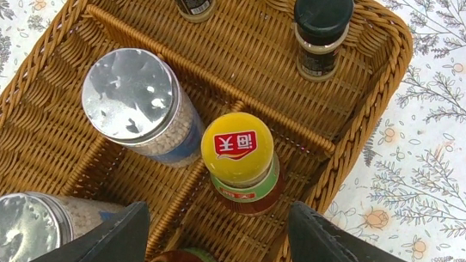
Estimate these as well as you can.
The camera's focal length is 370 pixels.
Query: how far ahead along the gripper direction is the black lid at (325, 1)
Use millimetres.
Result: Looks like 171 mm.
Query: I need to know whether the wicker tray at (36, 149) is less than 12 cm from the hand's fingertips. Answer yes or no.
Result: no
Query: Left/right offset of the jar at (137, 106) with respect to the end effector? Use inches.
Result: Probably 1.8 in left.
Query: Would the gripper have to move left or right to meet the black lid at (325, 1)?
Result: From what I can see, right.
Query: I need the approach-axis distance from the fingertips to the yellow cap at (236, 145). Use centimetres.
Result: I'd say 3.1 cm.
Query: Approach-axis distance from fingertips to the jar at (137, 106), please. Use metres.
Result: Something like 0.083 m.
